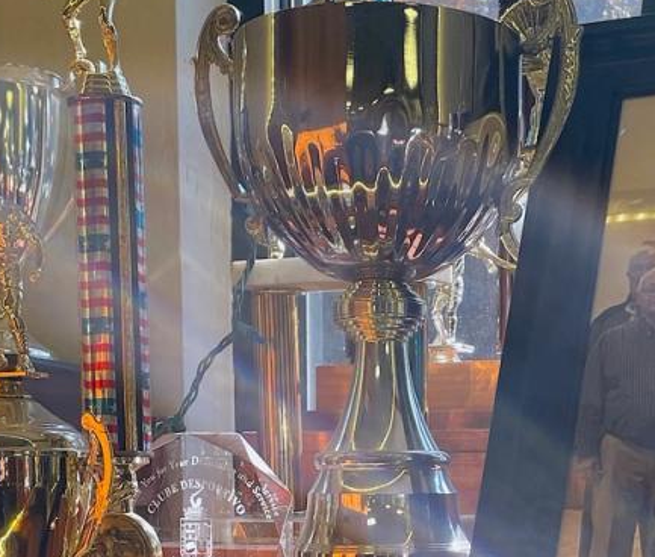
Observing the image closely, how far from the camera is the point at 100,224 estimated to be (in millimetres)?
1033

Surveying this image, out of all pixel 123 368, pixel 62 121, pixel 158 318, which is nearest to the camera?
pixel 123 368

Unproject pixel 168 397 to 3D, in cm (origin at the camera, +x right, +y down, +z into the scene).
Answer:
(-22, 16, 196)

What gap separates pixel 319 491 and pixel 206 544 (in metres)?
0.33

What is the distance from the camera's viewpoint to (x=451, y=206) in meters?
0.91

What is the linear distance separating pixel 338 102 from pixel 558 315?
19 centimetres

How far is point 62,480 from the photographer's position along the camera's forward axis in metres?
0.91

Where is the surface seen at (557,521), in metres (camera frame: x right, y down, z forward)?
(0.13, 0.14, 0.81)

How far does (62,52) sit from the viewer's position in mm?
2122

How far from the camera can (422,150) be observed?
0.89 m

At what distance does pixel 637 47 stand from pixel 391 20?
0.16 m

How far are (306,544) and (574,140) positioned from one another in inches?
12.3

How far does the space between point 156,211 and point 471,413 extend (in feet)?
2.15

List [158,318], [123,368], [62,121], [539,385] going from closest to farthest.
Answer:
1. [539,385]
2. [123,368]
3. [62,121]
4. [158,318]

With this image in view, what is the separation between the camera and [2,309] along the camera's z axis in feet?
3.22

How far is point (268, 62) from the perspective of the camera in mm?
914

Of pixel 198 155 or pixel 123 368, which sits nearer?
pixel 123 368

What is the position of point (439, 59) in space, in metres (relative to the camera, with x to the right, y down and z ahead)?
(0.07, -0.14, 0.89)

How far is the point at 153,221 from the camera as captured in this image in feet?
6.50

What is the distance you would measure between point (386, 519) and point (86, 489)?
197 millimetres

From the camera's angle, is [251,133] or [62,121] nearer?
[251,133]

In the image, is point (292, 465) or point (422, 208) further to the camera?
point (292, 465)

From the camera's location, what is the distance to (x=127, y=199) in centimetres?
104
